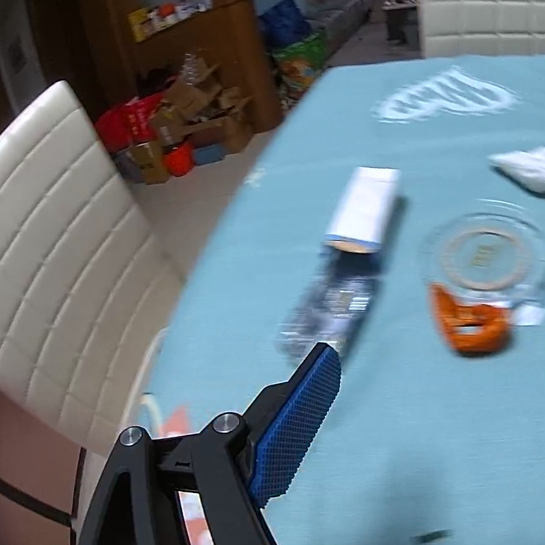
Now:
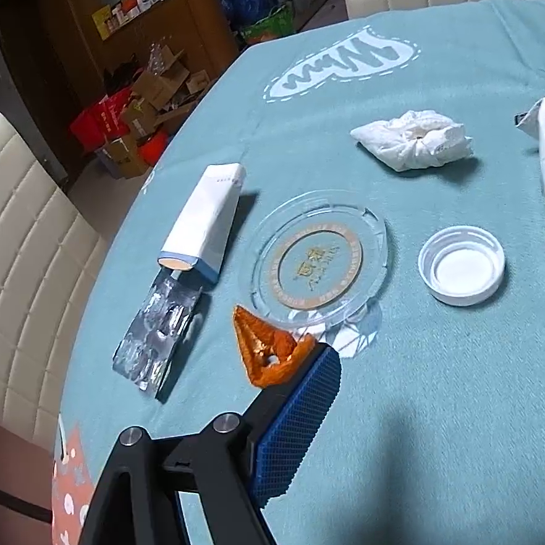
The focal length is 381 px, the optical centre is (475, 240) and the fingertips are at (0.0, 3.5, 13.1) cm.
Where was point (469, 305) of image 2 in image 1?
out of view
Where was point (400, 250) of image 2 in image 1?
out of view
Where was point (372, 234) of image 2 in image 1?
[529, 237]
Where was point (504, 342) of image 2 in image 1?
out of view
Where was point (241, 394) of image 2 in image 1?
[437, 359]
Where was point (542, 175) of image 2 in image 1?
out of view
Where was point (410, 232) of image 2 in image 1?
out of view
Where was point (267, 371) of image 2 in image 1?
[472, 336]
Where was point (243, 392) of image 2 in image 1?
[439, 358]
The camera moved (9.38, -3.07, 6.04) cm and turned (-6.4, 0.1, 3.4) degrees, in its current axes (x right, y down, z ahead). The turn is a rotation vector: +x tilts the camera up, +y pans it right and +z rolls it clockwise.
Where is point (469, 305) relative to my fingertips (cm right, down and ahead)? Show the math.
Same point in image 1: out of view, so can't triangulate
Estimated depth: about 17.3 cm
Right of the camera = (x - centre x) * depth / focal length = (469 - 475) * 17.3 / 381 = -0.3 cm
Down from the camera = (y - centre y) * depth / focal length = (305 - 240) * 17.3 / 381 = 3.0 cm
Offset = (right, down, depth) - fingertips = (-0.3, 3.0, 17.3) - (0.0, 3.5, 13.1) = (-0.3, -0.5, 4.2) cm
Between the fingers? no
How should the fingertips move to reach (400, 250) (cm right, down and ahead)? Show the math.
Same point in image 1: out of view, so can't triangulate
Estimated depth: about 19.6 cm
Right of the camera = (x - centre x) * depth / focal length = (400 - 475) * 19.6 / 381 = -3.9 cm
Down from the camera = (y - centre y) * depth / focal length = (250 - 240) * 19.6 / 381 = 0.5 cm
Offset = (right, down, depth) - fingertips = (-3.9, 0.5, 19.6) - (0.0, 3.5, 13.1) = (-3.9, -3.0, 6.5) cm
Between the fingers? no
